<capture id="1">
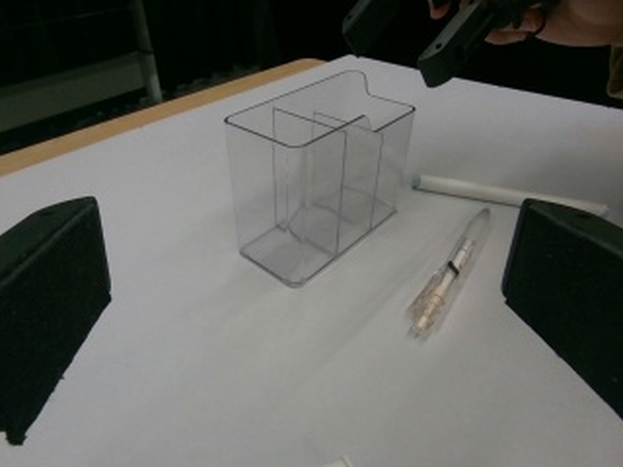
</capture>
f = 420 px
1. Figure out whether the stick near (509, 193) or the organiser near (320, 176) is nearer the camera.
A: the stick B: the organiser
B
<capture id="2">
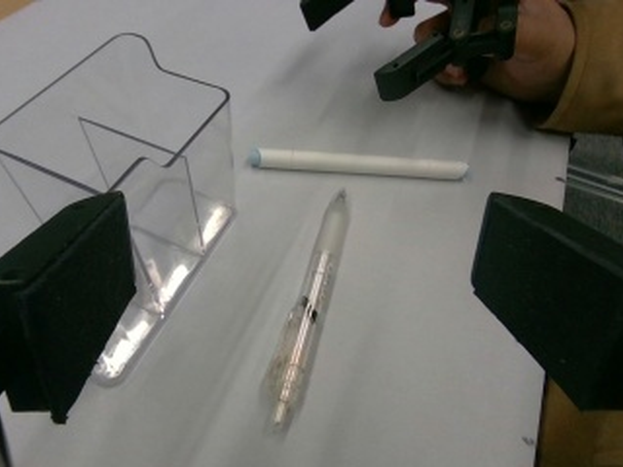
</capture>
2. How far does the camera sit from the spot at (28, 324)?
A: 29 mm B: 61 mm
B
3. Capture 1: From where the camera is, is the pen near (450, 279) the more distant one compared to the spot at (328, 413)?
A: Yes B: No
A
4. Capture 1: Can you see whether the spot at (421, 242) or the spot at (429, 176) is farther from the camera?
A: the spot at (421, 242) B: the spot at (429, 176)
B
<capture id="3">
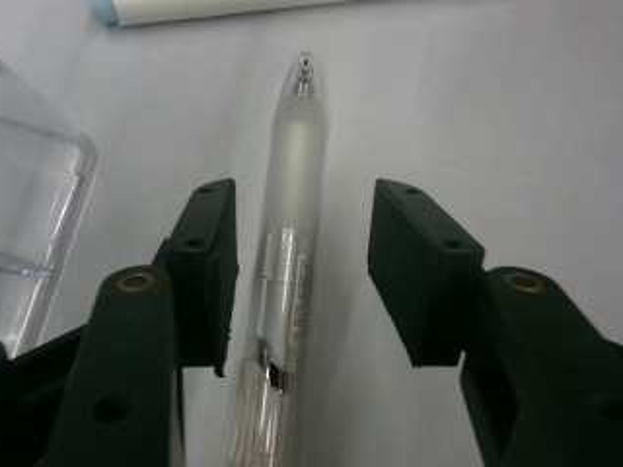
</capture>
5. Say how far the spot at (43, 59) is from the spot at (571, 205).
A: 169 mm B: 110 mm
A
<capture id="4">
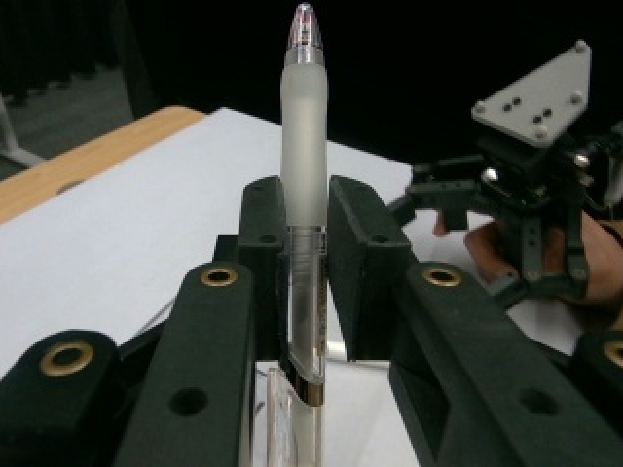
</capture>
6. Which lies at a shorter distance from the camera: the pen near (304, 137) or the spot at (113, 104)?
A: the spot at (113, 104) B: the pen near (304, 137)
B
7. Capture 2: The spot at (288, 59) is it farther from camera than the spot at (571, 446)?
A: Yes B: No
A
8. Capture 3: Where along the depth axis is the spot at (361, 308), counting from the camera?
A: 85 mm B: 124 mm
B
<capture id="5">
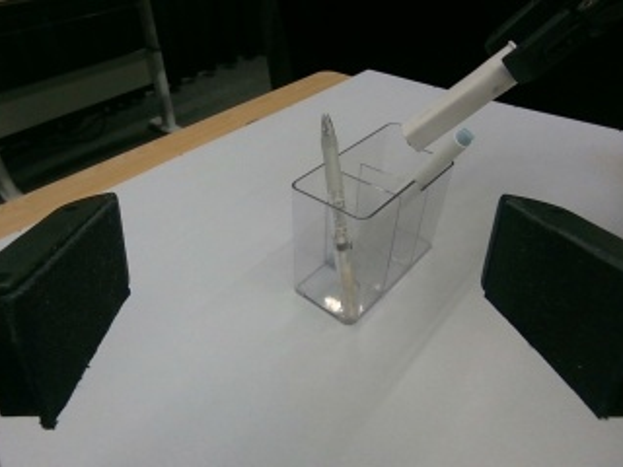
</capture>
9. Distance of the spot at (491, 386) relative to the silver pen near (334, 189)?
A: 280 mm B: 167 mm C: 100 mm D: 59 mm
B
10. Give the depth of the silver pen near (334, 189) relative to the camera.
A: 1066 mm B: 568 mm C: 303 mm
C
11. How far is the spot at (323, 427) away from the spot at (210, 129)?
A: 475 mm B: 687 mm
A
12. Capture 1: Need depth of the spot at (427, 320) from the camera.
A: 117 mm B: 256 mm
B
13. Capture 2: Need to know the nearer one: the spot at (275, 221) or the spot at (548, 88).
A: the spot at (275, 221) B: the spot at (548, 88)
A
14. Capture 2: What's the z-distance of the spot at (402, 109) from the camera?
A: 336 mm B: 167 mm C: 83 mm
A
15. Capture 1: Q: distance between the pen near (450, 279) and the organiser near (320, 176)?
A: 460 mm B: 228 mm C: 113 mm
C
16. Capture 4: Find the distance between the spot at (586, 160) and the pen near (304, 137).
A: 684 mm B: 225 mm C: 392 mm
B
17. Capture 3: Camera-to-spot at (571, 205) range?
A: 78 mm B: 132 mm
B
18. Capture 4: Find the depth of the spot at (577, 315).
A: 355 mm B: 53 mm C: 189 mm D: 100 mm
A
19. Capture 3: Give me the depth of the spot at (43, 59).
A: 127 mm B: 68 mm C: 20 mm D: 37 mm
A
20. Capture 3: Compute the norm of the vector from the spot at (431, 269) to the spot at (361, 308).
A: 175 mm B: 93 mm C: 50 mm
C
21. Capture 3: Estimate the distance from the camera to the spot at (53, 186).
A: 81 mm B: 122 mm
B
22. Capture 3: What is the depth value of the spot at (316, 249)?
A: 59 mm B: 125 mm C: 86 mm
B
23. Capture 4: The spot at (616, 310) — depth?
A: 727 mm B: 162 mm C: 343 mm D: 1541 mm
C
